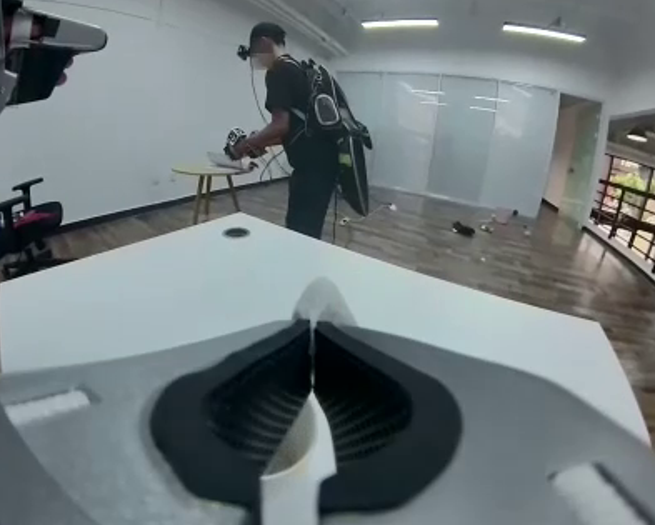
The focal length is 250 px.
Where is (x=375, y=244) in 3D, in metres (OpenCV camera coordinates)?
(0.449, -0.163, 2.342)

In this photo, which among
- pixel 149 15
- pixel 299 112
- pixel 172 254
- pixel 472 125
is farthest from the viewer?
pixel 472 125

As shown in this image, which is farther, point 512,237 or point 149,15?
point 512,237

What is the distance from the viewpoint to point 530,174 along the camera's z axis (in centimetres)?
340.9

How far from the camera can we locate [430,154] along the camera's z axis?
4.000 m

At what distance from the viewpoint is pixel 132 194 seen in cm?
209.3

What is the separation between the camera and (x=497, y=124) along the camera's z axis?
3321mm

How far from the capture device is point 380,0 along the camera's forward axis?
269.4cm

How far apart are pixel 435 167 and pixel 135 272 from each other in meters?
4.622

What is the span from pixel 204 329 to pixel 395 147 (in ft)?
15.331

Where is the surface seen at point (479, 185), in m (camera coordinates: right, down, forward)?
(2.623, -1.212, 3.872)

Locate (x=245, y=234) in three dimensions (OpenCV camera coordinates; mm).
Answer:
(-180, -59, 542)

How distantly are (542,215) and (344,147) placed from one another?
4.733m

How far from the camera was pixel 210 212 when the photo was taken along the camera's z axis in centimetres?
250.7

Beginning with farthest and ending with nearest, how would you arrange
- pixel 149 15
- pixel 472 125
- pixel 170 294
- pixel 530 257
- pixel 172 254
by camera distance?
pixel 472 125, pixel 530 257, pixel 149 15, pixel 172 254, pixel 170 294

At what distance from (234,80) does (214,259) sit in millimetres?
3239

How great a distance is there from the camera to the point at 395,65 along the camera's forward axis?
11.722 feet

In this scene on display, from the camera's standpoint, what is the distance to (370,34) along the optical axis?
3.464 m

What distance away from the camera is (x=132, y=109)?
170.9 centimetres

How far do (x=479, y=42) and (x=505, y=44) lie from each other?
450 mm

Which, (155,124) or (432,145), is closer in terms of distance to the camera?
(155,124)

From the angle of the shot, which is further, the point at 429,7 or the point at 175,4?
the point at 429,7

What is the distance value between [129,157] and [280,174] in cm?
255.4
